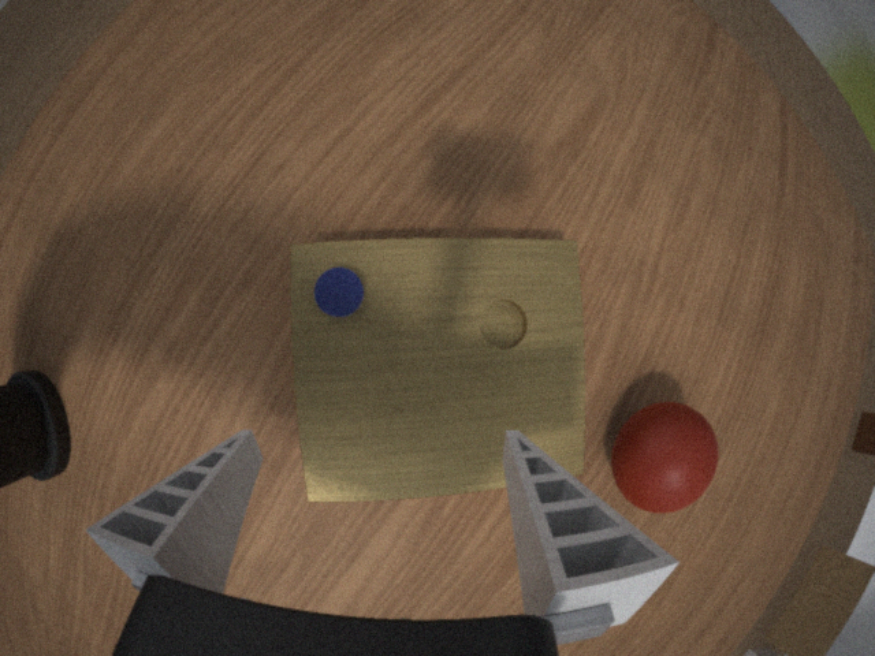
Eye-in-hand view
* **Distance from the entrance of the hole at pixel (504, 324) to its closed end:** 6mm
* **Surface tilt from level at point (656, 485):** 49 deg
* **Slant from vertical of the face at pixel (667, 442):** 39 deg
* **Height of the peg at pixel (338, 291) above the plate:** 7mm
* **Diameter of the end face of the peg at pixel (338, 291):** 23mm
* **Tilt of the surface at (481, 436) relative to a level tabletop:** 0 deg
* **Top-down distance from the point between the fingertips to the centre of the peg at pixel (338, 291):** 65mm
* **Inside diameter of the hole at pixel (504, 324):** 25mm
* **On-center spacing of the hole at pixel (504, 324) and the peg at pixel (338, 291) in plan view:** 83mm
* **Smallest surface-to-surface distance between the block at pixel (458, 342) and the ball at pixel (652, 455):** 28mm
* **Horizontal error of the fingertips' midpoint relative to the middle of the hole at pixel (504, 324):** 80mm
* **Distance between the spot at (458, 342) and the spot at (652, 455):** 128mm
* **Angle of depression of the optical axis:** 82 deg
